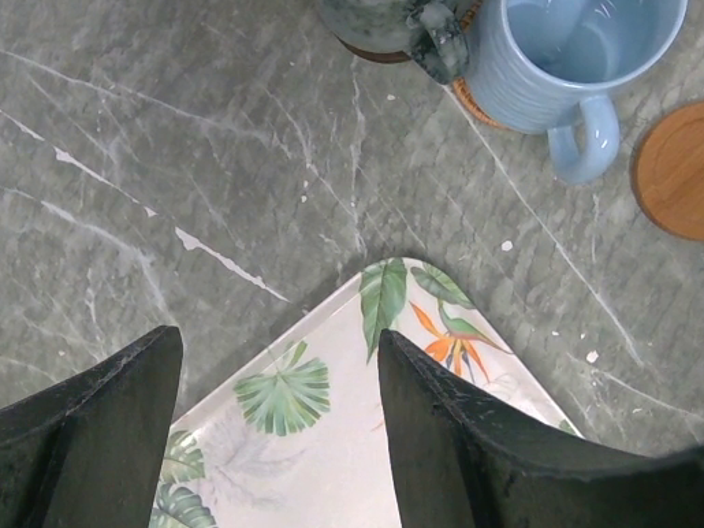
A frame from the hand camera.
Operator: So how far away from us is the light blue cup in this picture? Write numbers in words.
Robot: three hundred thirty-one millimetres
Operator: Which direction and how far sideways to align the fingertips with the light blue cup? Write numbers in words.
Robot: one hundred sixty-two millimetres right
